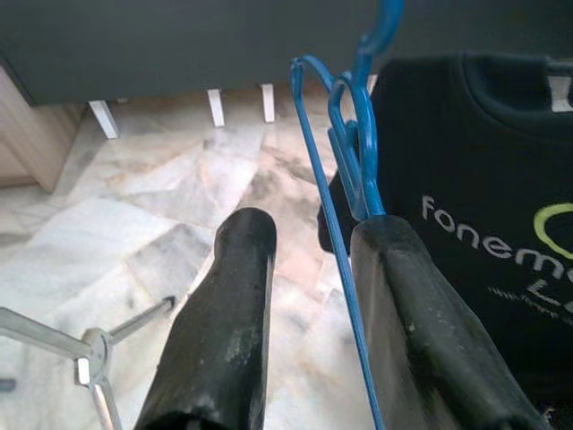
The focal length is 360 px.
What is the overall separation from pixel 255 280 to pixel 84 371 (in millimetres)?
555

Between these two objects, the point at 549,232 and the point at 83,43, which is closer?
the point at 549,232

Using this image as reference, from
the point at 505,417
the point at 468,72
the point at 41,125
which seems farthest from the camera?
the point at 41,125

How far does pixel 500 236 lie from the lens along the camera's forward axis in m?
0.34

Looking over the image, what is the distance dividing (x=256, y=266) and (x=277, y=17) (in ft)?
3.39

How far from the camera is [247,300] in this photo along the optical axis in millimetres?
65

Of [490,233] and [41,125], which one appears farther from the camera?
[41,125]

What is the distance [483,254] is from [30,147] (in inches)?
47.30

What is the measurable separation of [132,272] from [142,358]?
0.788 feet

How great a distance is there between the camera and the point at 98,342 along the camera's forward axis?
0.54 meters

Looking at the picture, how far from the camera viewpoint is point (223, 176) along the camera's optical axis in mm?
1182

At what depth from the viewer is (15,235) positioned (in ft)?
3.42

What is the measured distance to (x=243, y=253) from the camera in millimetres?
78

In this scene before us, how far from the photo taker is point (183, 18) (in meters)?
0.92

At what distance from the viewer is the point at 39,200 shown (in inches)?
44.22

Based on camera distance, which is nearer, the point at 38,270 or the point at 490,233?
the point at 490,233

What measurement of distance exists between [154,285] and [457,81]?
86.6 cm

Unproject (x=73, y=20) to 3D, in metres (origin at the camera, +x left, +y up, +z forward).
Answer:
(0.532, 0.497, 0.886)

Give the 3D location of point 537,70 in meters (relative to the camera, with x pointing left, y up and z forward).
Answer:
(-0.174, 0.102, 0.244)

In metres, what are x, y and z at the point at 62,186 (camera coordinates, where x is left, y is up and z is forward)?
(0.730, 0.103, 1.157)

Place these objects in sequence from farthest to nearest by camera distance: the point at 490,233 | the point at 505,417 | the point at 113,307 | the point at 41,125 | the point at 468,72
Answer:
the point at 41,125, the point at 113,307, the point at 490,233, the point at 468,72, the point at 505,417

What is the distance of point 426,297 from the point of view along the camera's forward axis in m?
0.07

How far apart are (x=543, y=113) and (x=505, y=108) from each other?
0.02 meters
